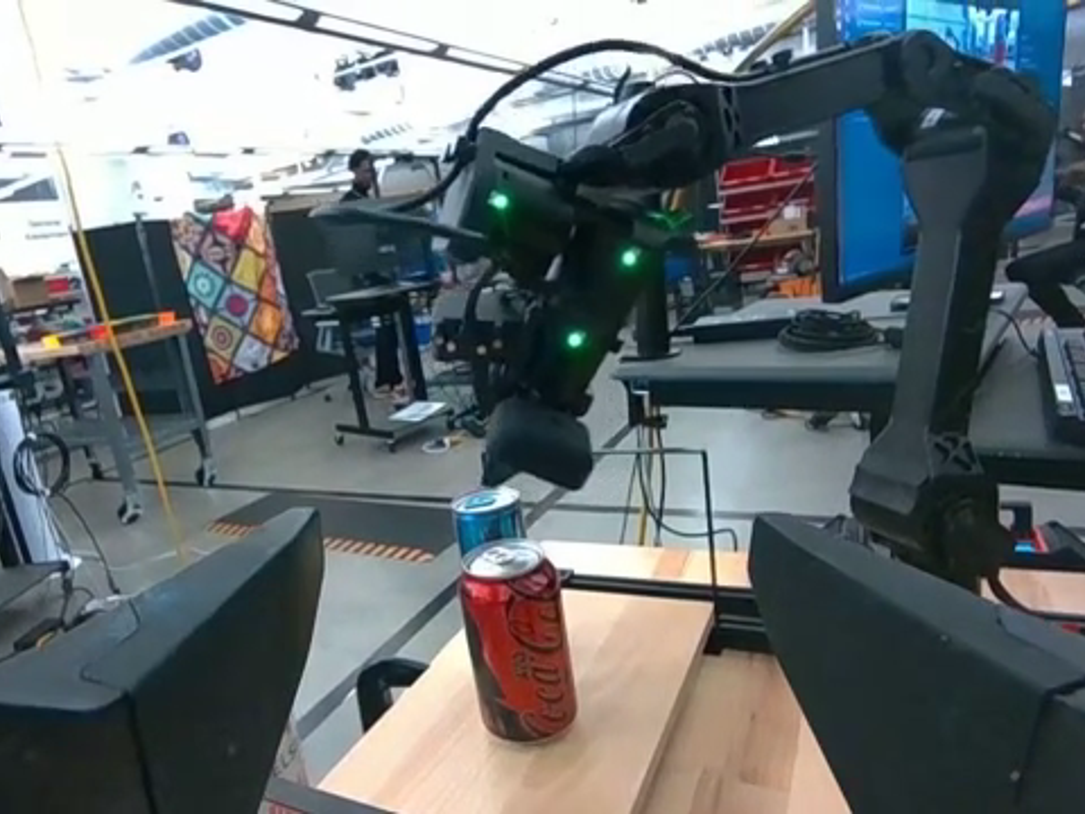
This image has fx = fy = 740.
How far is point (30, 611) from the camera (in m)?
2.993
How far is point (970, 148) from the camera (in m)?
0.469
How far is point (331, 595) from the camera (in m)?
2.759
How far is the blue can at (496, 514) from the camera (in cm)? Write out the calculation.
True span ≈ 5.0 cm
Endpoints: (455, 527), (520, 508)
Span in pixels = √((520 - 455)² + (527 - 508)²) = 68 px
Distance from the camera = focal length · true span / span in pixels = 740 · 5.0 / 68 = 54.4 cm
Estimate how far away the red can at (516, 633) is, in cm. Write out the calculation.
True span ≈ 13.1 cm
Endpoints: (503, 540), (532, 741)
Span in pixels = √((532 - 503)² + (741 - 540)²) = 203 px
Distance from the camera = focal length · true span / span in pixels = 740 · 13.1 / 203 = 47.8 cm
